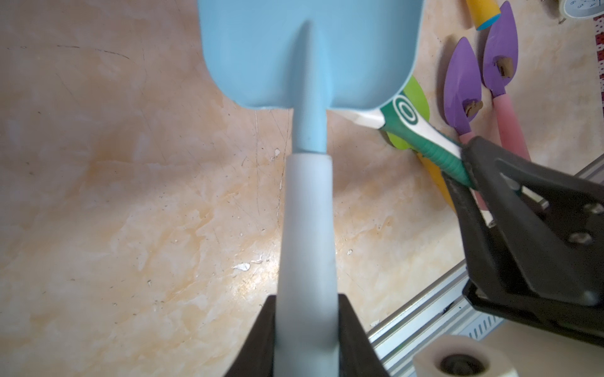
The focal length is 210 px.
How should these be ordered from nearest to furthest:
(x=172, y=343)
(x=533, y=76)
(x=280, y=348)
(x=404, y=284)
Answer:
1. (x=280, y=348)
2. (x=172, y=343)
3. (x=404, y=284)
4. (x=533, y=76)

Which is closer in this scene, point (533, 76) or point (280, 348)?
point (280, 348)

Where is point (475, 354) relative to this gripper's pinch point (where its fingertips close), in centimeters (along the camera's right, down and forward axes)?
(8.6, 3.0, 1.2)

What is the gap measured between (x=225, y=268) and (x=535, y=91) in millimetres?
525

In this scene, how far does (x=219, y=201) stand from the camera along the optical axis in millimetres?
214

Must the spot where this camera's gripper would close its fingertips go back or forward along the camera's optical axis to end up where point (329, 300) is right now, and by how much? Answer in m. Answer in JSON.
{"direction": "back", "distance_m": 0.019}

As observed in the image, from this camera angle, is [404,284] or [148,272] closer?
[148,272]

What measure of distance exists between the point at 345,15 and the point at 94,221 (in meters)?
0.24

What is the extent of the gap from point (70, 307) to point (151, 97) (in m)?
0.19

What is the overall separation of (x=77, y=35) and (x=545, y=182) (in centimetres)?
34.2

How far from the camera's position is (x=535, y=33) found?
1.096 feet

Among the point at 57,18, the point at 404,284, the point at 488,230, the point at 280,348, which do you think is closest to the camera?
the point at 280,348

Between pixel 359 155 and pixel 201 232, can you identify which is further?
pixel 359 155

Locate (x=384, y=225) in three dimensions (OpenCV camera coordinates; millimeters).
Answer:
(103, 47, 275)

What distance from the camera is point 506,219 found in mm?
113

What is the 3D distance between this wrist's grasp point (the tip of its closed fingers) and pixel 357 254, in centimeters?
18.6

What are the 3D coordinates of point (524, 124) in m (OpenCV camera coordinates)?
(0.354, -0.094, 0.341)

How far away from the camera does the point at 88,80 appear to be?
17.6 centimetres

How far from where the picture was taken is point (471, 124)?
12.06 inches

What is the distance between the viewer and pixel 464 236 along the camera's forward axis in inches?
5.32

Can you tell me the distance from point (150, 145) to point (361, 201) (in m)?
0.23

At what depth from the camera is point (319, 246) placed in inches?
3.08

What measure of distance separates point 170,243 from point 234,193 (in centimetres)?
7.4

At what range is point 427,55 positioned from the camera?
27.6 cm

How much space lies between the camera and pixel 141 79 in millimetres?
186

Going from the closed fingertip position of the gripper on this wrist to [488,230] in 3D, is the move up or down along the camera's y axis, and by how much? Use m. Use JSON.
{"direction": "up", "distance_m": 0.025}

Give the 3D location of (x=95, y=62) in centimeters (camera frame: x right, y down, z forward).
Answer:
(-17.4, -9.7, 17.6)
